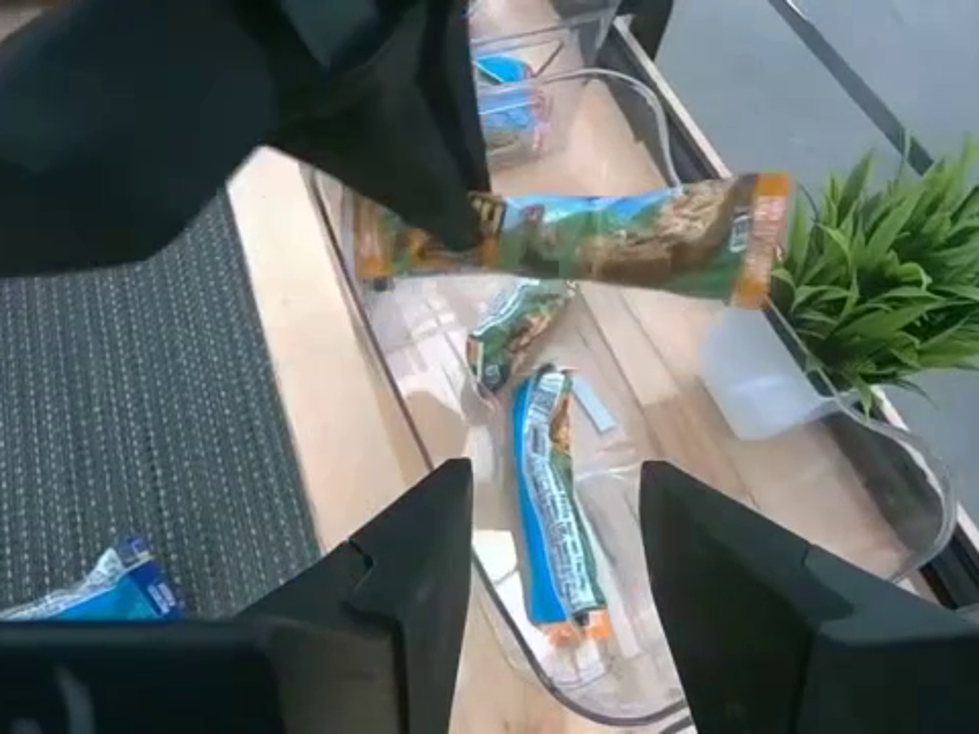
- Sweeping across the image from its right edge, which of the plant @ column 912, row 276 or the held bar @ column 596, row 225 would the gripper draw level with first?
= the plant
- If the camera rolled a half turn around its lens axis, which side of the image would the plant @ column 912, row 276 be on, left or right?
= left
